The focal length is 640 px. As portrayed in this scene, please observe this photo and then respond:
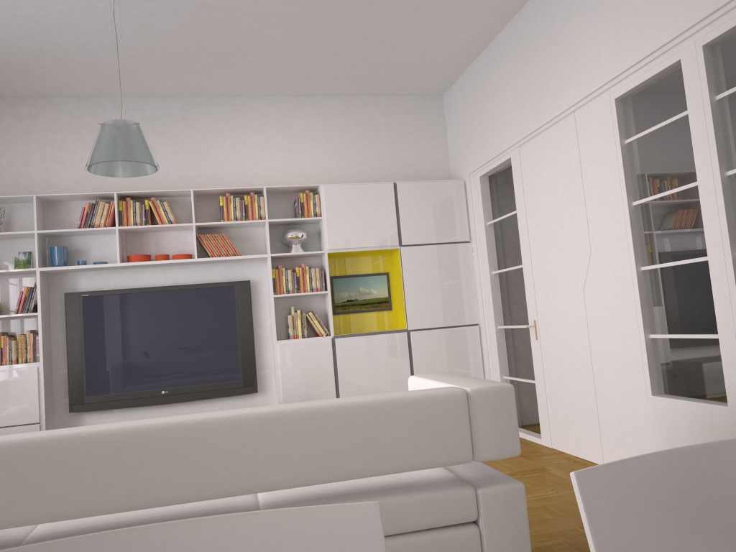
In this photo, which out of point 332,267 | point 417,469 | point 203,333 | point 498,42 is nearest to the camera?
point 417,469

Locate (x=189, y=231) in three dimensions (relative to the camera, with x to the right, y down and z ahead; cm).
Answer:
(-172, -30, 613)

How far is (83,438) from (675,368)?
10.3 feet

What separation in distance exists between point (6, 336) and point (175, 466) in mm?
4264

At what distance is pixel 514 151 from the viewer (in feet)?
17.6

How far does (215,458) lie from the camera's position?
6.76 feet

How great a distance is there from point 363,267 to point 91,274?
2.57 metres

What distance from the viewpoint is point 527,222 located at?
523 cm

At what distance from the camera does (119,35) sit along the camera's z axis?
497cm

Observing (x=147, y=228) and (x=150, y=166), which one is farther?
(x=147, y=228)

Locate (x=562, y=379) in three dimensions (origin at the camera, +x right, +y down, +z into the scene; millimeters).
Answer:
(1477, 885, 4840)

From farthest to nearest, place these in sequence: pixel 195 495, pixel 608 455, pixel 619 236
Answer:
1. pixel 608 455
2. pixel 619 236
3. pixel 195 495

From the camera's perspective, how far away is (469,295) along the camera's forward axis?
635 centimetres

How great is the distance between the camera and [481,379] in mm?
2520

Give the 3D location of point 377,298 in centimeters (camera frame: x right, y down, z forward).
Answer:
(10, 36, 645)

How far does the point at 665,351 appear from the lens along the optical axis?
3743mm

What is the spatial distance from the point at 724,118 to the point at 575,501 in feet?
7.28

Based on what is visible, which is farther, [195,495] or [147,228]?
[147,228]

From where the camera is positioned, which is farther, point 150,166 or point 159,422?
point 150,166

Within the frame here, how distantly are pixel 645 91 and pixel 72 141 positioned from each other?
5.02 m

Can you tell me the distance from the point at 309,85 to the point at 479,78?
5.48 feet

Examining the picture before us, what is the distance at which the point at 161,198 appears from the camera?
20.0 feet

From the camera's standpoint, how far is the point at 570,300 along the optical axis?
466 cm
